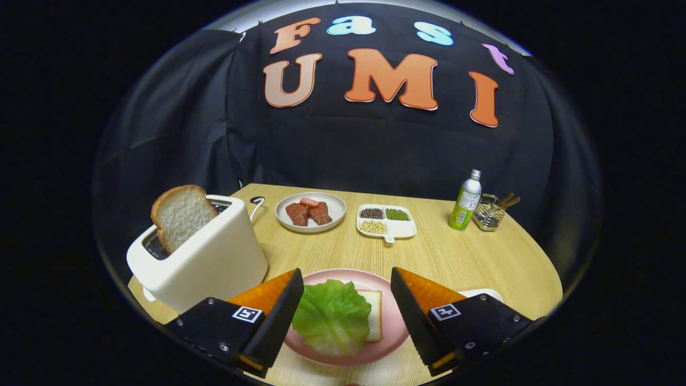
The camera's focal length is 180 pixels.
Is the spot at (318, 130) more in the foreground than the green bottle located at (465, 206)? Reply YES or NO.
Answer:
NO
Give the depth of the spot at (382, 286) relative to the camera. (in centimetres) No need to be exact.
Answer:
25
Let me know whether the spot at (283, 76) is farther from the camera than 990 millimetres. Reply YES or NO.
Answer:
NO
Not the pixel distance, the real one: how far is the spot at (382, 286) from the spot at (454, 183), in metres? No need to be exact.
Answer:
0.66
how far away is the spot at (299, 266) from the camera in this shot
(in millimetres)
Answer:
319
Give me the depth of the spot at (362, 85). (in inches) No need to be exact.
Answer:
23
